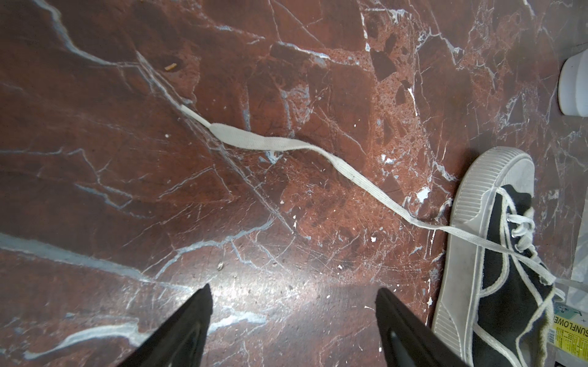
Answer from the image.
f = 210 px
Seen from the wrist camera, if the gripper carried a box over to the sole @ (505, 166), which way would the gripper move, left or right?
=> right
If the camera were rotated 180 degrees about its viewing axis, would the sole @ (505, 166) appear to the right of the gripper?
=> no
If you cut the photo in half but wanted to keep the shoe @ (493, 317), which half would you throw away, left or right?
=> left
